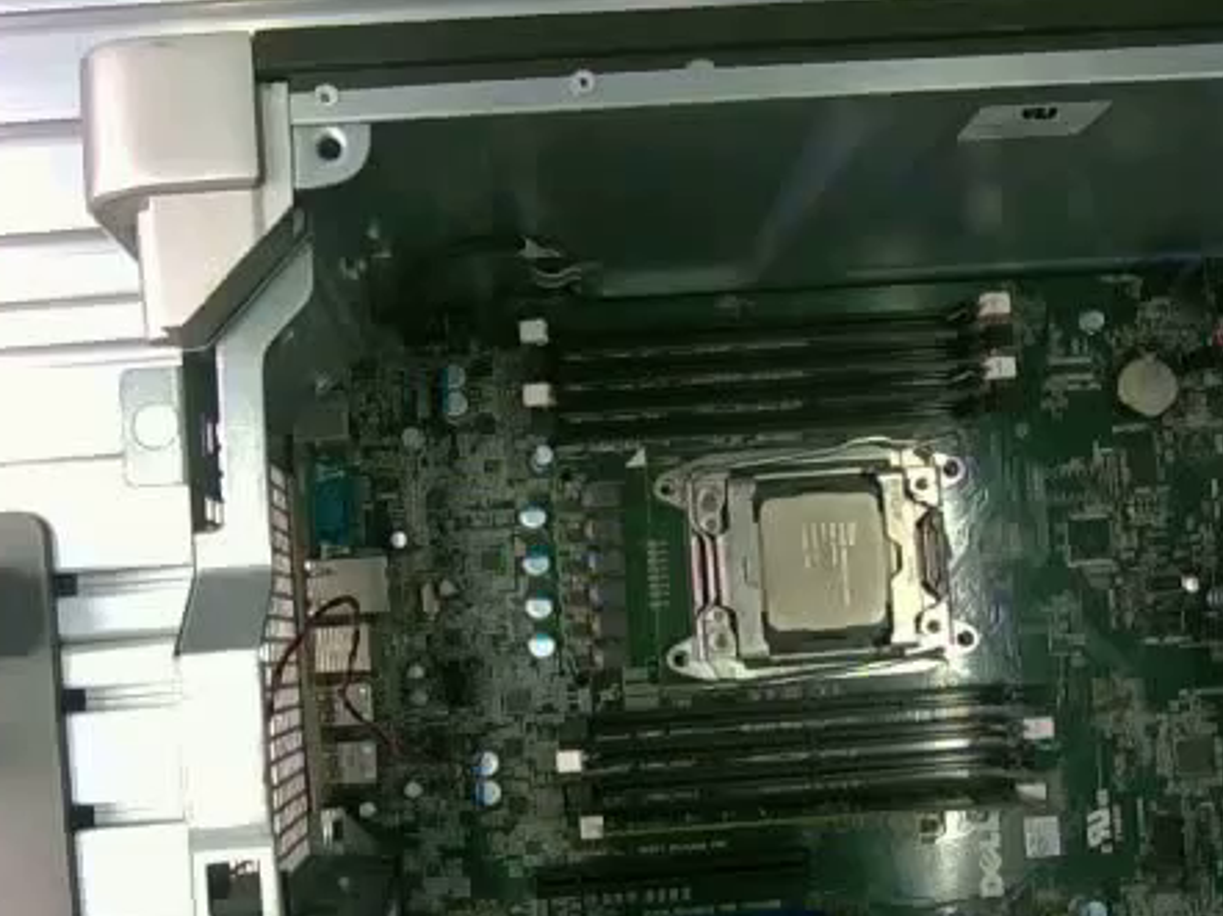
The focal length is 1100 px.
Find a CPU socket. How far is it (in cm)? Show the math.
Position in the image: (817, 546)
Endpoints: (694, 572), (947, 552)
Size in the image = √((947 - 694)² + (572 - 552)²) = 254 px
Real size ≈ 8.3 cm
Depth = focal length × real size / size in the image = 1100 × 8.3 / 254 = 35.9 cm
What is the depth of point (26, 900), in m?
0.36
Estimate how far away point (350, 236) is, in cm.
26.8
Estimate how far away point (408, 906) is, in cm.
35.3
